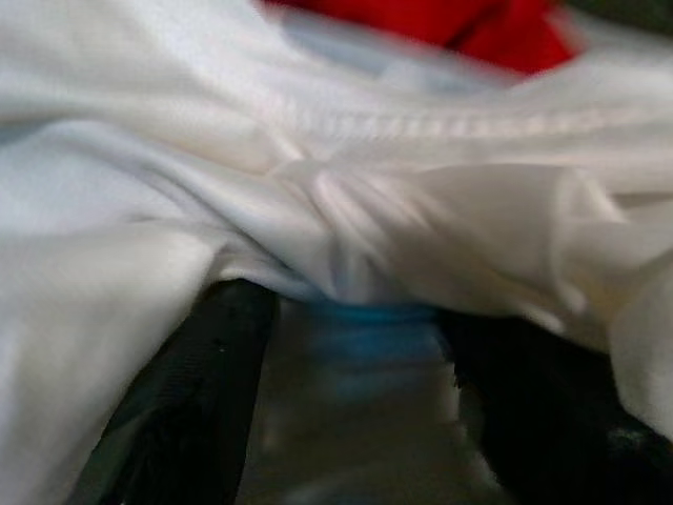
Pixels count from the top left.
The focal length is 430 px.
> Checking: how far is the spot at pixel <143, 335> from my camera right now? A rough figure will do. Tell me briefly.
I'd estimate 69 mm.
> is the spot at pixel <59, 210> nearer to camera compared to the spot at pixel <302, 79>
Yes.
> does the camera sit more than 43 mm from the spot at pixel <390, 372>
Yes.
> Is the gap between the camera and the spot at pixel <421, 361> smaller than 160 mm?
Yes.
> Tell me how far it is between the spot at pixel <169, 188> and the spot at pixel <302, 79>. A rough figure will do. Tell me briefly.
Roughly 46 mm.
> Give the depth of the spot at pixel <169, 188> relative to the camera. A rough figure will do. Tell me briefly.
Close to 85 mm.
